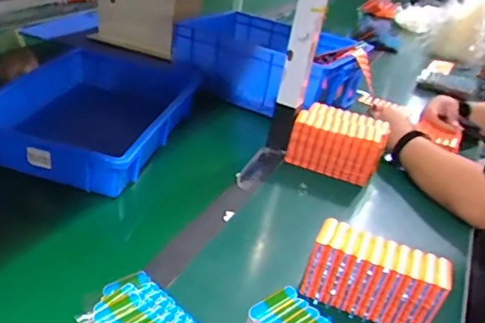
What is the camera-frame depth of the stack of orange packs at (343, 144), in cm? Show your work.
Edges: (292, 129), (381, 157)
Physical size across the line of sight ≈ 18.1 cm
Apparent size = sqrt((381 - 292)^2 + (157 - 129)^2) = 93 px
Focal length ≈ 510 px
Depth = focal length * physical size / apparent size = 510 * 18.1 / 93 = 99.3 cm
